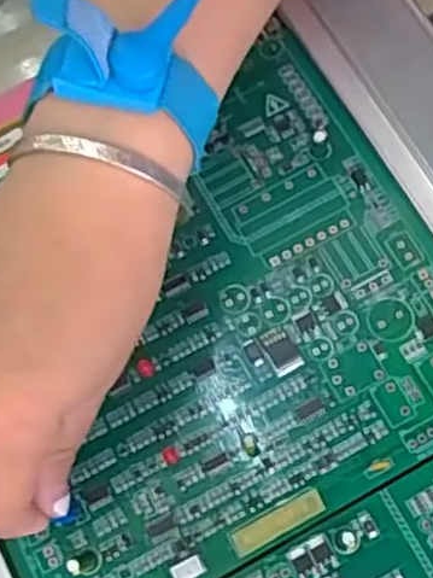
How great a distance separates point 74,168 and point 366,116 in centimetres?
13.6

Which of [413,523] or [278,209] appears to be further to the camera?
[278,209]

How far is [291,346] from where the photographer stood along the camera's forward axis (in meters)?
0.30

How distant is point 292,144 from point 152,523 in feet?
0.51

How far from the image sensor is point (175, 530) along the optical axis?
278mm

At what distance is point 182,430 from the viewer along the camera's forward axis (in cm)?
29.1

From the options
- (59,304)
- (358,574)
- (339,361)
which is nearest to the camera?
(59,304)

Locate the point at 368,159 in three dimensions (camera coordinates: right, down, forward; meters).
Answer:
(0.060, -0.050, 0.320)

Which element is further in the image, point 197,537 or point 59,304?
point 197,537

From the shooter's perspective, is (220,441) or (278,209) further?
(278,209)

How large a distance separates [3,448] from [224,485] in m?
0.09

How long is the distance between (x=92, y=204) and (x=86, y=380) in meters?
0.05

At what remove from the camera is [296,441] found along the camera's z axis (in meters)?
0.28

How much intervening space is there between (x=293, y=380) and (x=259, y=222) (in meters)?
0.07

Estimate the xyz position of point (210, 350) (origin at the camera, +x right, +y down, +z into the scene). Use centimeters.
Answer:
(-0.2, 2.3, 29.9)

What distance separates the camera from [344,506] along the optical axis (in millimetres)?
275

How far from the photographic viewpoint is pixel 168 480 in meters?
0.28

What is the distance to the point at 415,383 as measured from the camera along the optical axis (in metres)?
0.29

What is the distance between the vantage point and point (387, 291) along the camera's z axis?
30.0 centimetres

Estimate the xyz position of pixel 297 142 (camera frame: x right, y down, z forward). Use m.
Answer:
(0.032, -0.058, 0.326)

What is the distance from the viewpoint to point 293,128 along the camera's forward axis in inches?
12.93

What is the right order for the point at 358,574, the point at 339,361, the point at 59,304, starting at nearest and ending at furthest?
the point at 59,304 → the point at 358,574 → the point at 339,361

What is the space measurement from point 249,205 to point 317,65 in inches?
2.58
